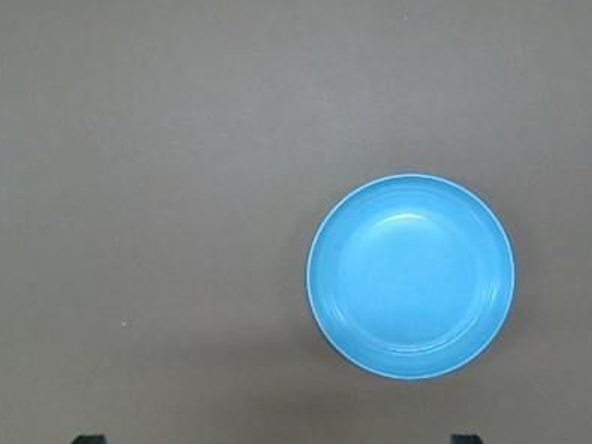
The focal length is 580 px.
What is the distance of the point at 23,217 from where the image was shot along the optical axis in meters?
0.596

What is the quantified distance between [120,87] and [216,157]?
4.68 inches

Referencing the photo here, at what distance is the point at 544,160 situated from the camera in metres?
0.559

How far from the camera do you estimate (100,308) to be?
59.4 cm

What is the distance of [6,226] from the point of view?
23.54 inches

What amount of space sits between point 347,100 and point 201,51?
0.502ft

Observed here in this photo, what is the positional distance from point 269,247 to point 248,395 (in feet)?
0.499

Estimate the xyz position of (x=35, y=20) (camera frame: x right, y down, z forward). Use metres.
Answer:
(-0.261, -0.202, 0.588)

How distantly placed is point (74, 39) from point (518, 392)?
1.860ft

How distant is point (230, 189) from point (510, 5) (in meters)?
0.327

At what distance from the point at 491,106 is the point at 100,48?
39.1 cm

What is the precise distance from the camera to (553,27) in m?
0.554

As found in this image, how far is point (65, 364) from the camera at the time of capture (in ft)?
1.964

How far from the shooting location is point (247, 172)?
22.80 inches

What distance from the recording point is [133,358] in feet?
1.947

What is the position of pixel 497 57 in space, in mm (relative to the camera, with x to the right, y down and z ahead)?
(196, -161, 559)

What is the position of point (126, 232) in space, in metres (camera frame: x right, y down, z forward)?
(-0.170, 0.011, 0.590)

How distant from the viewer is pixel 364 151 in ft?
1.872
